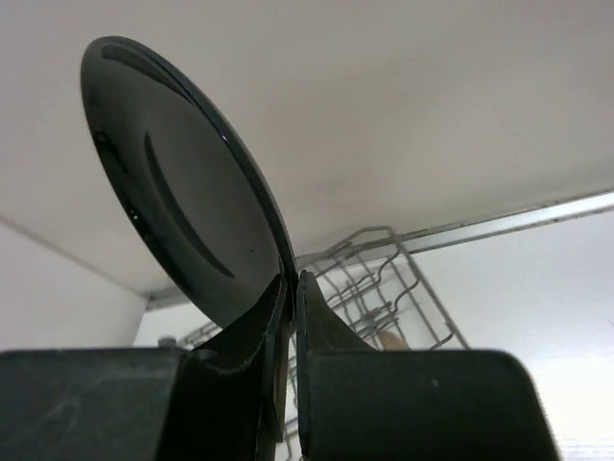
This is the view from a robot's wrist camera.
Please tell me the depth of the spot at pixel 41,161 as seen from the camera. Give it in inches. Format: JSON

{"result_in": 21.1}

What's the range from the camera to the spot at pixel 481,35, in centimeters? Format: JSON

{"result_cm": 35.9}

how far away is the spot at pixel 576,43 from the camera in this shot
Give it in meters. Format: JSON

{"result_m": 0.359}

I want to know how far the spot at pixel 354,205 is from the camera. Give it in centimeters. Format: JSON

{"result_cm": 55.8}

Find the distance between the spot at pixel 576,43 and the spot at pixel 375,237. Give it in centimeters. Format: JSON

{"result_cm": 34.3}

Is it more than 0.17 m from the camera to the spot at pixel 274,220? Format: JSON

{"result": false}

